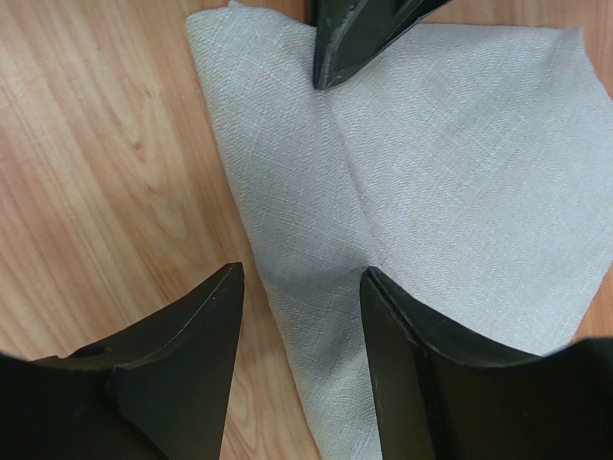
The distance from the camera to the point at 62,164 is 13.0 cm.
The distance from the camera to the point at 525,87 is 21.4 cm.
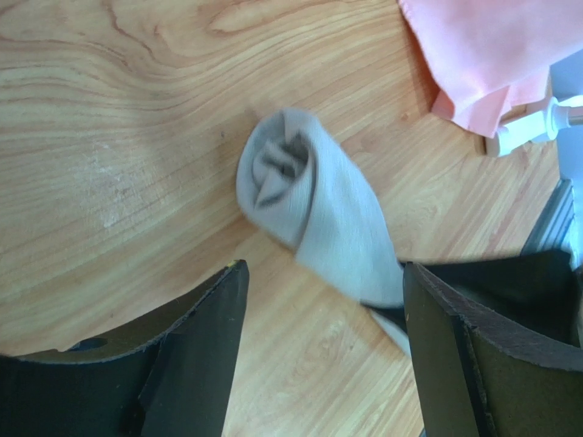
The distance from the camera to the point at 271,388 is 22.5 cm.
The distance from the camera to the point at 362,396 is 28.4 cm.
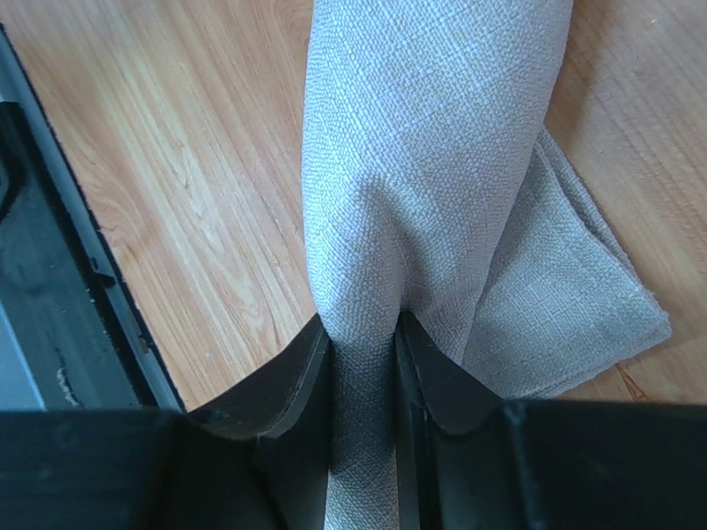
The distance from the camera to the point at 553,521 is 2.9 cm.
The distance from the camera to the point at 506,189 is 11.6 cm.
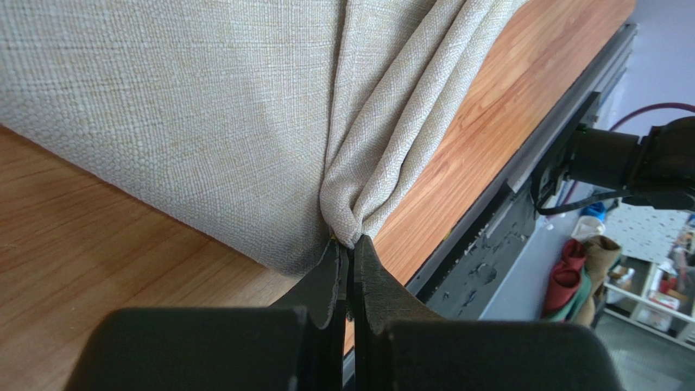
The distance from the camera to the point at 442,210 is 23.1 cm.
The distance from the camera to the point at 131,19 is 7.5 cm.
